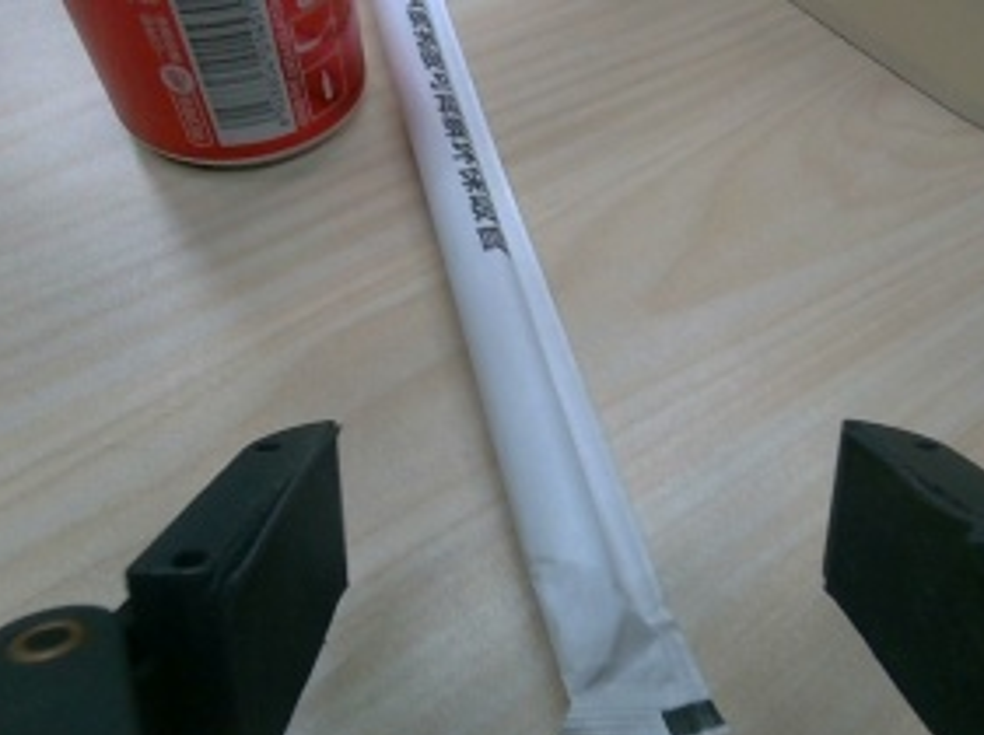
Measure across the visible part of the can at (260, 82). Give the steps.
Physical span ≈ 5.2 cm
Endpoints: (103, 82), (362, 82)
Span in pixels = 362 - 103 = 259 px
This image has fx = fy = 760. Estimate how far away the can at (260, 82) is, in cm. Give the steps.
Depth = focal length · physical span / span in pixels = 760 · 5.2 / 259 = 15.3 cm
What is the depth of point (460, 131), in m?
0.17
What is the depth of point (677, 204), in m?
0.17
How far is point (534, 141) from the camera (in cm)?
17.6
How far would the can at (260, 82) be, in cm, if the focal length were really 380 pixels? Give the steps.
Depth = focal length · physical span / span in pixels = 380 · 5.2 / 259 = 7.6 cm
